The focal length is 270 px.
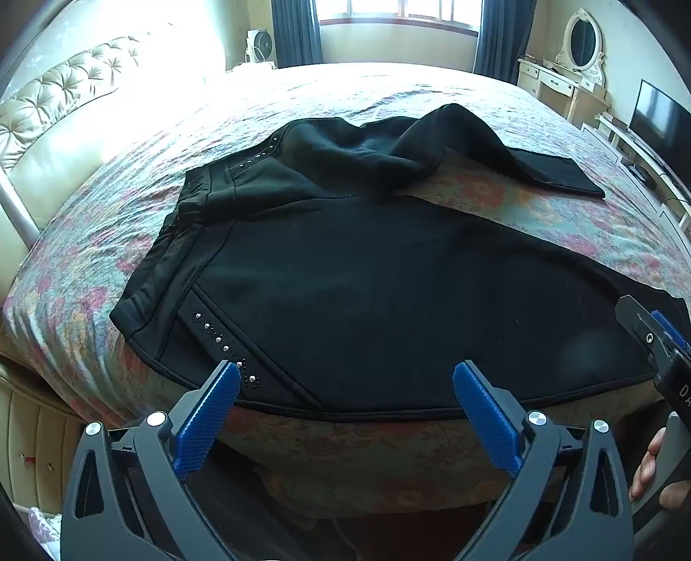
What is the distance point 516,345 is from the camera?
0.615ft

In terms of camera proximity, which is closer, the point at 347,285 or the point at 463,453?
the point at 463,453

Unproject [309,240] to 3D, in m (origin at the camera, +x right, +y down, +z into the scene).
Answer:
(-0.035, -0.045, 0.247)

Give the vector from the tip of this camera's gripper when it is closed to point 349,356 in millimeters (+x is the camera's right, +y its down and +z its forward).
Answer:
(3, 15, 58)

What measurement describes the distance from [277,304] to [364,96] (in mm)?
671

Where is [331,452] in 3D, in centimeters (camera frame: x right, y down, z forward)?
(-1.0, 11.0, 15.3)

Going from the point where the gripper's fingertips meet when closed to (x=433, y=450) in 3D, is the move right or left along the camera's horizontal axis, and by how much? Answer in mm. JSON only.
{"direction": "right", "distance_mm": 59}

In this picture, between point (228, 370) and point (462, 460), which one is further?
point (462, 460)

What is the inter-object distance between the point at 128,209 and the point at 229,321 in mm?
390

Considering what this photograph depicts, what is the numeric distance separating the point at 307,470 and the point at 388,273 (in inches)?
6.80

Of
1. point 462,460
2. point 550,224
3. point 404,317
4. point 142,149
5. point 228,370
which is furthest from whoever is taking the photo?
point 142,149

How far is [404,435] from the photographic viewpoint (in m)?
0.155

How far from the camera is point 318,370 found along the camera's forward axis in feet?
0.597

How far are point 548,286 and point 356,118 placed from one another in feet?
1.561

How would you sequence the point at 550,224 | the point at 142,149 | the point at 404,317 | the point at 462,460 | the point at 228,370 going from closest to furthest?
1. the point at 228,370
2. the point at 462,460
3. the point at 404,317
4. the point at 550,224
5. the point at 142,149

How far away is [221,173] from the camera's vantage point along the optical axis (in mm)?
331

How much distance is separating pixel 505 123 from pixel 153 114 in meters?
1.392

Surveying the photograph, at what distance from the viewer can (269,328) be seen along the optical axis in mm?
201

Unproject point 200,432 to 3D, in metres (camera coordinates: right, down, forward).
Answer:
(-0.052, 0.051, 0.073)

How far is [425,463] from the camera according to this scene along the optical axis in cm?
14.5

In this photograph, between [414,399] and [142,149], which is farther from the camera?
[142,149]

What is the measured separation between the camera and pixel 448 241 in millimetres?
252

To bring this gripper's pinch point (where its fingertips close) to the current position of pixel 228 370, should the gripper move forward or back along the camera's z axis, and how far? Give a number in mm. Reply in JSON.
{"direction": "back", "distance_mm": 23}

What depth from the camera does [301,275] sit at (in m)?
0.227

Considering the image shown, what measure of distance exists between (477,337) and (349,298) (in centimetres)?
11.1

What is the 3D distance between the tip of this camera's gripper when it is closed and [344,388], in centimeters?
5.6

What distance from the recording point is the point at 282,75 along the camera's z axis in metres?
0.946
